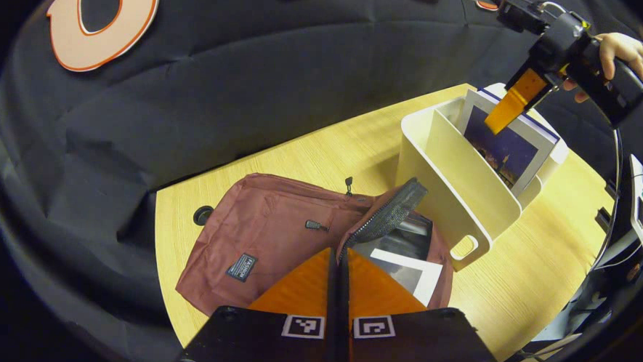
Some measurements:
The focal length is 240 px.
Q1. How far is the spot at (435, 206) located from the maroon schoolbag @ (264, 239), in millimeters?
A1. approx. 278 millimetres

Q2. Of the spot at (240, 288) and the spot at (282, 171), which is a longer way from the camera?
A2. the spot at (282, 171)

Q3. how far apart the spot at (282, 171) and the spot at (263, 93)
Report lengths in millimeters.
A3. approx. 204 millimetres

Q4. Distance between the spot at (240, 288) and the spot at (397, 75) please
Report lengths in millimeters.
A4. approx. 632 millimetres

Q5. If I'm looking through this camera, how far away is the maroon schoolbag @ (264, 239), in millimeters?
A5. approx. 363 millimetres

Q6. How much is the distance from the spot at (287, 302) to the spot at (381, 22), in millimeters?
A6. approx. 523 millimetres

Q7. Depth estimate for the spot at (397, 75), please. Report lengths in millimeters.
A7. approx. 521 millimetres

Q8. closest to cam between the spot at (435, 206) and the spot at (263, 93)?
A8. the spot at (435, 206)

